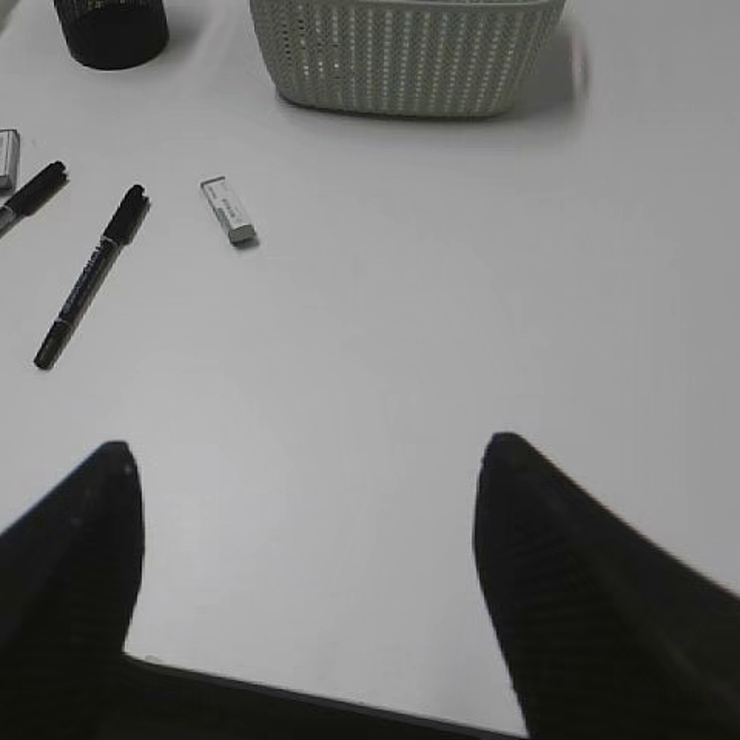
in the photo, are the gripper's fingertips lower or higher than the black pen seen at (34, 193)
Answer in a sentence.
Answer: The gripper's fingertips are lower in the photo.
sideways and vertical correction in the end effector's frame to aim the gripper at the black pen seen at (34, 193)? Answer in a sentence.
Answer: It's 16.7 centimeters left and 3.9 centimeters down in the gripper's frame.
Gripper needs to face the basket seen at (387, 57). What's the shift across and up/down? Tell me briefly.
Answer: 5.5 centimeters right and 3.8 centimeters up.
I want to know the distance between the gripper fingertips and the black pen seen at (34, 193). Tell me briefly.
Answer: Around 41.3 centimeters, I'd say.
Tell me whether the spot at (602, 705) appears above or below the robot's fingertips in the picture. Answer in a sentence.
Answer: In the picture, the spot at (602, 705) is below the robot's fingertips.
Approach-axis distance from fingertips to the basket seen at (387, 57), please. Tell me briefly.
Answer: Looks like 40.8 centimeters.
